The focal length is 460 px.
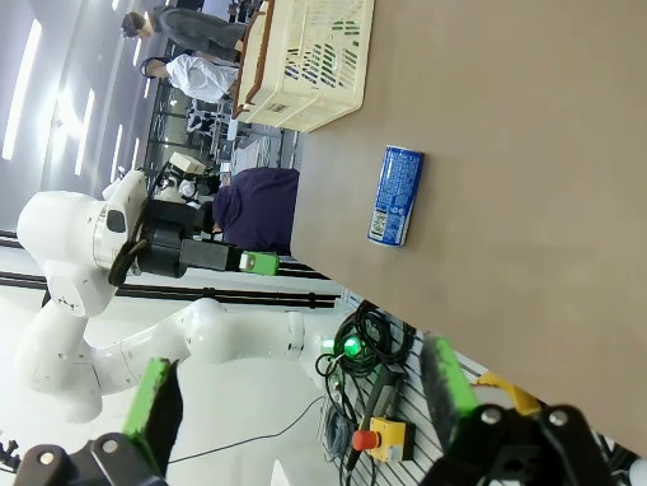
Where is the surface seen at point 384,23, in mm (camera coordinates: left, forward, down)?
(-114, 765, -397)

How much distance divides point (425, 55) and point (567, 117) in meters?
0.312

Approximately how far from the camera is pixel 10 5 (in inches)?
79.73

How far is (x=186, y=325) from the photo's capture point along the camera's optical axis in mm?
921

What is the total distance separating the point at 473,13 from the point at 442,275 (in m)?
0.327

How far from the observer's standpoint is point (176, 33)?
2.379 metres

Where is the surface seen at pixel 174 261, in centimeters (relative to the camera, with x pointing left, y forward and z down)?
(17.5, 52.1, 2.2)

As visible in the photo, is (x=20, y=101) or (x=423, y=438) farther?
(x=20, y=101)

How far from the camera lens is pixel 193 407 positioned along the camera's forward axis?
1355 millimetres

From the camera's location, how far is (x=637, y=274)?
277 mm

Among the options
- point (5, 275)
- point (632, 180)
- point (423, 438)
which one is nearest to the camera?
point (632, 180)

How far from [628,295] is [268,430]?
132.4 centimetres

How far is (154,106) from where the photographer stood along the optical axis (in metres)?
4.739

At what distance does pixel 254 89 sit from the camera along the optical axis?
81.5 cm

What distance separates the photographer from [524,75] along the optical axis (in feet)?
1.363

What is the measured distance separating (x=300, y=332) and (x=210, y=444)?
61.4cm

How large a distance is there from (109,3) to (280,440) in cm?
395.9

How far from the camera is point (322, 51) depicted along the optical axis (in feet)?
2.592

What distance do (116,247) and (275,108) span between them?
53.3 cm

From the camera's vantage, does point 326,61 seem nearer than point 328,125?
Yes

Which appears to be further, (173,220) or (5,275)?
(5,275)

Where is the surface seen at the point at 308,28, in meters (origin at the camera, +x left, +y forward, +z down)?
(0.025, 0.773, -0.389)

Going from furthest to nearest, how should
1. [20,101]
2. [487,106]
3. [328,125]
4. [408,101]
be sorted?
[20,101]
[328,125]
[408,101]
[487,106]
